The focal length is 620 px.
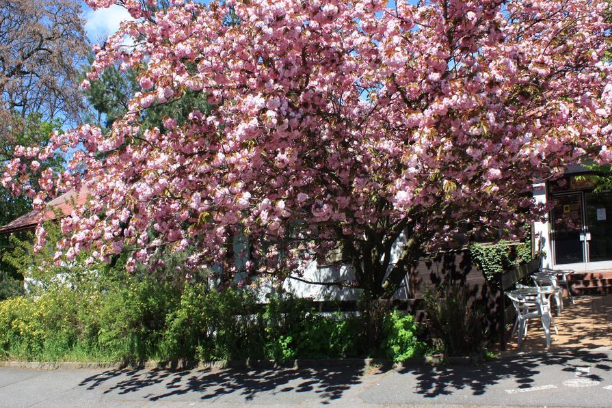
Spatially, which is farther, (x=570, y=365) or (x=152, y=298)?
(x=152, y=298)

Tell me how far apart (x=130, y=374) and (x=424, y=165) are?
6.18 metres

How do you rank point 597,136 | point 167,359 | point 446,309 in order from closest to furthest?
point 597,136 < point 446,309 < point 167,359

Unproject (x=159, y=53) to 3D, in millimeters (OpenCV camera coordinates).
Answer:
(-1920, -1975, 8099)

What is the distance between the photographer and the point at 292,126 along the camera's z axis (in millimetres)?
7276

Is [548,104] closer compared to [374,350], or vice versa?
[548,104]

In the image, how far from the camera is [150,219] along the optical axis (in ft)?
26.0

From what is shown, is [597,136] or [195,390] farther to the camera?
[195,390]

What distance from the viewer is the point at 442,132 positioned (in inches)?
260

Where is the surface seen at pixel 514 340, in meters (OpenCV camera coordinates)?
(3.28, 2.14, 9.70)

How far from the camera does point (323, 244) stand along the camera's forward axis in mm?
10030

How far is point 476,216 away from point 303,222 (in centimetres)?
262

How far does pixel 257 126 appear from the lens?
6.78m

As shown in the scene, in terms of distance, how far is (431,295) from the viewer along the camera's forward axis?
9.22 meters

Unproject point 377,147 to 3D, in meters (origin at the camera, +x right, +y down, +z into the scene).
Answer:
(0.94, -0.75, 8.18)

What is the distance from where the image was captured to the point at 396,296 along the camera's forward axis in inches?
558

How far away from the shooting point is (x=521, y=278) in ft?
34.3

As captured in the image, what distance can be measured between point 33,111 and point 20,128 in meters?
5.03

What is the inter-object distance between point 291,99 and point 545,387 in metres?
4.51

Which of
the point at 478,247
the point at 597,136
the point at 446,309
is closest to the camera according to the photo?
the point at 597,136

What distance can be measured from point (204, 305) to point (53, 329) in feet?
11.9

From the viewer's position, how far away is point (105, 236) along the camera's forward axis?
25.2ft

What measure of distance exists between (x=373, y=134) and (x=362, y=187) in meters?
1.23
